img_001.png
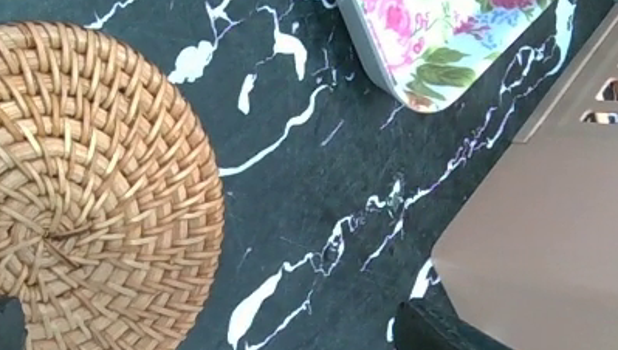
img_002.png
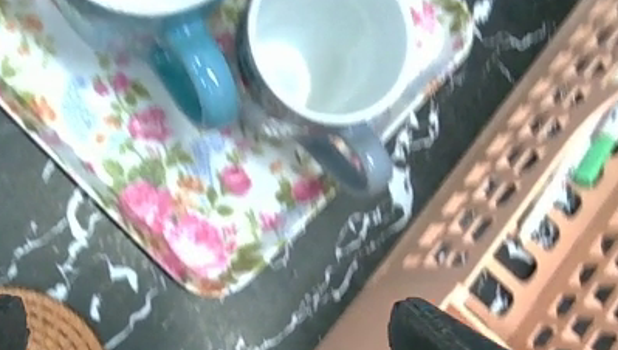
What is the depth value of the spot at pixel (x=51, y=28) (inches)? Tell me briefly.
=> Roughly 12.4 inches.
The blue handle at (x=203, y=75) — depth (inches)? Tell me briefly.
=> 9.6 inches from the camera.
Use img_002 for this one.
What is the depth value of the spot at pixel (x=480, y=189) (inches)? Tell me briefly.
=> Its depth is about 13.3 inches.
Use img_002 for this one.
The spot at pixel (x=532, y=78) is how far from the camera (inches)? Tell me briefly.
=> Maybe 15.3 inches.
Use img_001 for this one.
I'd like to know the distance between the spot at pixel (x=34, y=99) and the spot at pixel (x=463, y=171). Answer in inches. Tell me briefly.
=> 6.8 inches
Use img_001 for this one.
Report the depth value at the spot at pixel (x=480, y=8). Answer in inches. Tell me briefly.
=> I'd say 10.0 inches.
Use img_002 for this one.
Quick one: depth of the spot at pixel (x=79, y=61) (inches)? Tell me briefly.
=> It's about 12.5 inches away.
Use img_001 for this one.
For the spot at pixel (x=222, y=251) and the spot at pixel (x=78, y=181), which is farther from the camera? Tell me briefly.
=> It's the spot at pixel (x=222, y=251).
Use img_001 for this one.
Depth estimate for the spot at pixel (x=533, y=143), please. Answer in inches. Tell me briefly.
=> Approximately 11.0 inches.
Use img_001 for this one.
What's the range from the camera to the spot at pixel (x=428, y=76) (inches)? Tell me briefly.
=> 9.1 inches, roughly.
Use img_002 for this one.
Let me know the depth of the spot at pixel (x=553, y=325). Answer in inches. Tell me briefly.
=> It's 14.9 inches away.
